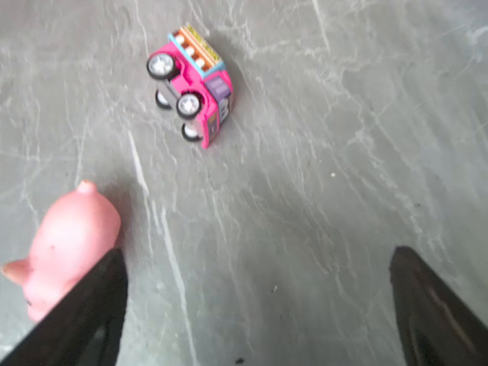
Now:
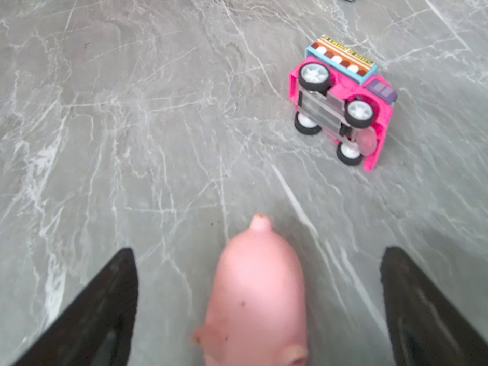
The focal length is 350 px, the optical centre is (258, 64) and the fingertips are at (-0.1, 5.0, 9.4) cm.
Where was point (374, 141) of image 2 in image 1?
[203, 129]
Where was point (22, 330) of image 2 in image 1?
out of view
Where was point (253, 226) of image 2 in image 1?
[79, 189]
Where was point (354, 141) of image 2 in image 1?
[193, 124]
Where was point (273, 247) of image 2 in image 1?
[89, 207]
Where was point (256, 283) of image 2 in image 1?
[66, 233]
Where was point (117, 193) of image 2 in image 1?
out of view
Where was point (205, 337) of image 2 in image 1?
[16, 267]
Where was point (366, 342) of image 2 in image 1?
[160, 278]
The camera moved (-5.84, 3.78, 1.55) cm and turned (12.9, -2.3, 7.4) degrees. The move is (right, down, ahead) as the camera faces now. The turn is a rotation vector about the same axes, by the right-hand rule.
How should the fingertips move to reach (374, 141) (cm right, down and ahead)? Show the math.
In image 1: (203, 129)
Lens distortion: small
Without the rotation = (203, 129) rotated by (-12.9, 2.3, -7.4) degrees = (229, 221)
Shift in x = 229 - 374 = -145 px
Pixels from centre = 229 - 258 = -29 px
Depth = (focal length * move right - pixels from centre * move ahead) / shift = (350 * (-5.84) - (-29) * 1.55) / (-145) = (-2044 - (-44.95)) / (-145) = -1999.05 / (-145) = 13.8 cm
Right of the camera = (x - centre x) * depth / focal length = (374 - 258) * 13.8 / 350 = 4.6 cm
Down from the camera = (y - centre y) * depth / focal length = (141 - 64) * 13.8 / 350 = 3.0 cm
From the fingertips = (right, down, depth) - fingertips = (4.6, 3.0, 13.8) - (-0.1, 5.0, 9.4) = (4.7, -2.0, 4.4) cm
Between the fingers? no
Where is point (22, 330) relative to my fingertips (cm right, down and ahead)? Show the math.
In image 1: out of view, so can't triangulate
Depth ≈ 12.7 cm
Right of the camera ≈ -8.6 cm
Down from the camera ≈ 9.1 cm
From the fingertips = (right, down, depth) - fingertips = (-8.6, 9.1, 12.7) - (-0.1, 5.0, 9.4) = (-8.5, 4.1, 3.3) cm
Between the fingers? no
